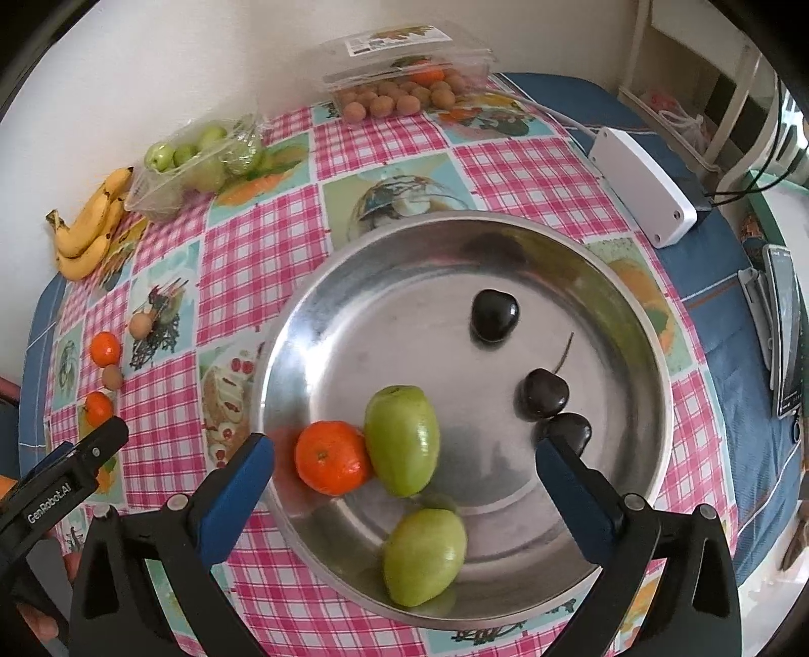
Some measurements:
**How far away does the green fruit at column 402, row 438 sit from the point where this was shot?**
139 mm.

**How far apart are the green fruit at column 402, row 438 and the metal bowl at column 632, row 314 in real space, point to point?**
148 mm.

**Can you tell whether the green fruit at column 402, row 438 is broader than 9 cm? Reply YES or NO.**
NO.

